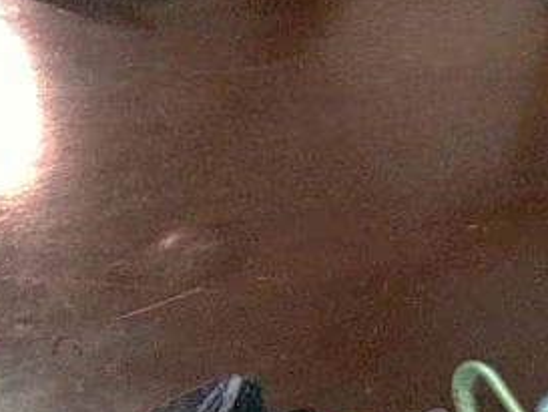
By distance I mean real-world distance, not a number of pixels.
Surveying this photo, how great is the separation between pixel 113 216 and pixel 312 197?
0.270 feet

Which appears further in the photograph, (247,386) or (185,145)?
(185,145)

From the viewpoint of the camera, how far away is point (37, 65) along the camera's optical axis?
0.436 metres

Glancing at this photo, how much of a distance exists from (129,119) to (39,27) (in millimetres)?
104

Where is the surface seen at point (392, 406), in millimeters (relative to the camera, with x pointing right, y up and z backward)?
(39, -66, -263)

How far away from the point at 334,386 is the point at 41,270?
122 mm

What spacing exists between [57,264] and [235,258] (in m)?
0.067

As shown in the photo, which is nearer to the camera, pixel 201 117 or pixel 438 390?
pixel 438 390

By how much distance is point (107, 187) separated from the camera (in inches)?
14.11

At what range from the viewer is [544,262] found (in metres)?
0.321

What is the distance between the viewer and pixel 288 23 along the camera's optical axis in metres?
0.475

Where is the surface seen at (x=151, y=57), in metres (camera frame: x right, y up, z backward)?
(-0.062, 0.075, -0.444)

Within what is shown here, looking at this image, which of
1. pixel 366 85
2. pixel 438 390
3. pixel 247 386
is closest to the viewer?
pixel 247 386

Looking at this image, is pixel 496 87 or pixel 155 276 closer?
pixel 155 276

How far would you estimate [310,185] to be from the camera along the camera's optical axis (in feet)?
1.181

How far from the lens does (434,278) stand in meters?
0.313

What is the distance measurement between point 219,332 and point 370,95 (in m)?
0.176

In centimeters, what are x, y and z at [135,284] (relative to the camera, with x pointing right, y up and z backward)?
(-5.1, -3.0, -31.1)

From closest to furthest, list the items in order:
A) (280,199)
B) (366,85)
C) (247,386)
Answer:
(247,386) → (280,199) → (366,85)

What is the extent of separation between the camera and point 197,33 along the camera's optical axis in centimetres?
46.5

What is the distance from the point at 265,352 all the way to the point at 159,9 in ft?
0.867

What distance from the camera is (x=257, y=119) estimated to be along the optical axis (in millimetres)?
399

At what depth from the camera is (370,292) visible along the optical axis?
307mm
